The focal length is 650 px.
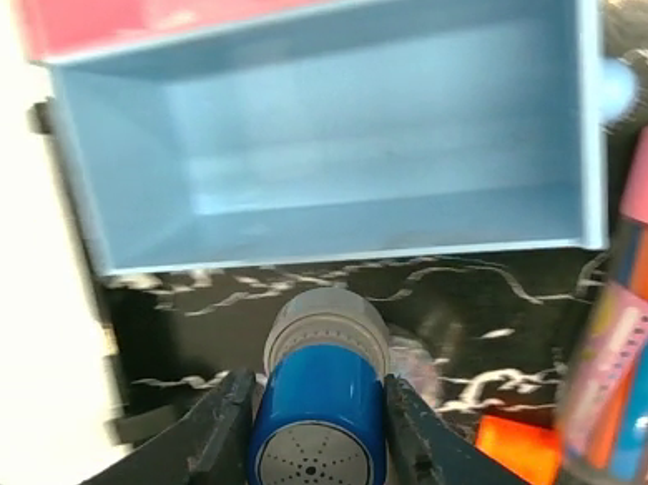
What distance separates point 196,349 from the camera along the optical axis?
0.317 m

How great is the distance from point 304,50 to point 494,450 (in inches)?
7.04

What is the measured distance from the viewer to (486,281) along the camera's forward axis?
0.262 m

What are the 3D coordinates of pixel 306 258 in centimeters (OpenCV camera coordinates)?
(-0.5, 0.5, 20.6)

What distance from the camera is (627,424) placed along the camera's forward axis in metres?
0.213

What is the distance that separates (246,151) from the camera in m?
0.279

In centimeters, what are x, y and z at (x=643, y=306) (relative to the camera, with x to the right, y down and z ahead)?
(10.4, 2.1, 20.8)

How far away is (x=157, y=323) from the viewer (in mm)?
320

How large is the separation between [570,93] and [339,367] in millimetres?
151

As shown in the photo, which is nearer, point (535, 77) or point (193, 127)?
point (535, 77)

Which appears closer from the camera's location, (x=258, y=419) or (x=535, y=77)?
(x=258, y=419)

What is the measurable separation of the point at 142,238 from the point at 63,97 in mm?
59

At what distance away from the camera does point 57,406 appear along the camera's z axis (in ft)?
0.973

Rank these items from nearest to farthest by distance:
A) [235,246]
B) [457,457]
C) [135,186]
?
[457,457]
[235,246]
[135,186]

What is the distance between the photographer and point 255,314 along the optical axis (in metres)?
0.301

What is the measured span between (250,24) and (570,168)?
0.412 feet

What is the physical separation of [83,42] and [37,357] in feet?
0.462

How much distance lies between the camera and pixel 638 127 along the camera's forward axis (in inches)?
9.10

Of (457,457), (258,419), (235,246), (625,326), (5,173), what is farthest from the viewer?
(5,173)

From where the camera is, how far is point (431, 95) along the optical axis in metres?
0.249

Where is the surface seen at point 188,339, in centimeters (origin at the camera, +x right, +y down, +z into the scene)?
(-6.7, 4.8, 31.7)

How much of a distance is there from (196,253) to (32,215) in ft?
0.315
